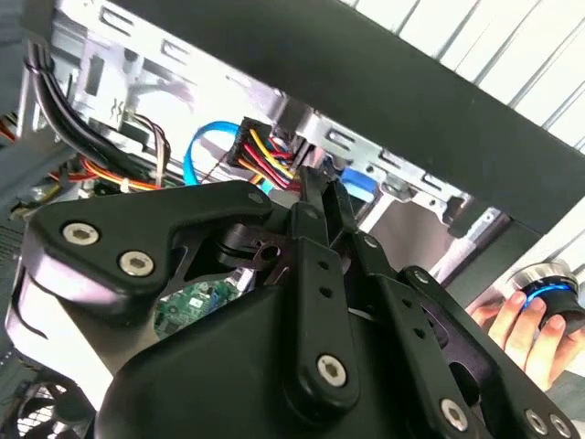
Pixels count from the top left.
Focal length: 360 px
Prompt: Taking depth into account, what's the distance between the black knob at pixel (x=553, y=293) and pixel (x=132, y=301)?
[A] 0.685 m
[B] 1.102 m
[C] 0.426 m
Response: C

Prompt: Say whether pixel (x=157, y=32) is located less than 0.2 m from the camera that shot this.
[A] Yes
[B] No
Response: A

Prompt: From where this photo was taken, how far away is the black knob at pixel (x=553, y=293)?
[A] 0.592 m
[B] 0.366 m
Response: B

